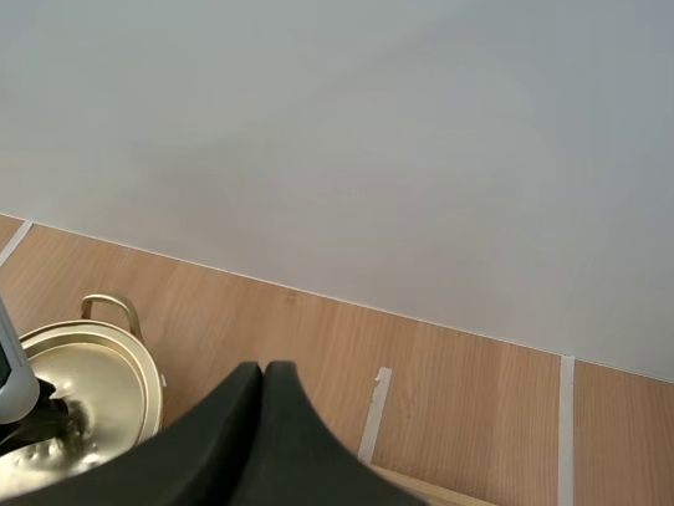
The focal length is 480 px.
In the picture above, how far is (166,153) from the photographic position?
0.385 metres

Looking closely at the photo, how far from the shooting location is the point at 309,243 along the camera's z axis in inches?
17.00

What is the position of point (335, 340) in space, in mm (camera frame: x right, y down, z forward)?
(-2, 86, 478)

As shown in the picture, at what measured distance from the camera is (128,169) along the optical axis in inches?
16.45

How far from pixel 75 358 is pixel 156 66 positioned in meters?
0.250

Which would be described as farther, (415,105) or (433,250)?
(433,250)

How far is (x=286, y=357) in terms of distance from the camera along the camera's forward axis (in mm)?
468

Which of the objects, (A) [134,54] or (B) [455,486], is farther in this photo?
(B) [455,486]

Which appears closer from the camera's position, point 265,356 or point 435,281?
point 435,281

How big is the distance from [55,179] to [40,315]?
5.72 inches

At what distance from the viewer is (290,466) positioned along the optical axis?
66 millimetres

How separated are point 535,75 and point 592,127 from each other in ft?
0.150

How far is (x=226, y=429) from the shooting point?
7.8cm

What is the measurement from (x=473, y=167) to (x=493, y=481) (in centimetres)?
26.5

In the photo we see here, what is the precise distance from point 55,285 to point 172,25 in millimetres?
358

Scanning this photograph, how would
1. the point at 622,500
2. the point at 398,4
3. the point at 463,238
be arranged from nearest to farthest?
the point at 398,4 → the point at 463,238 → the point at 622,500

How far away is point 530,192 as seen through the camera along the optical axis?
312 millimetres

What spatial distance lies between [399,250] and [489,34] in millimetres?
197

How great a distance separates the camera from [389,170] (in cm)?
33.1

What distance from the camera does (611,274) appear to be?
1.161 ft

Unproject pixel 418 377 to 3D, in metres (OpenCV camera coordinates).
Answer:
(0.076, 0.117, 0.455)

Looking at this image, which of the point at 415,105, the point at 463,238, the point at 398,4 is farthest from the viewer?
the point at 463,238

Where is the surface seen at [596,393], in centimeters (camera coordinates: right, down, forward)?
(23.5, 12.8, 44.3)
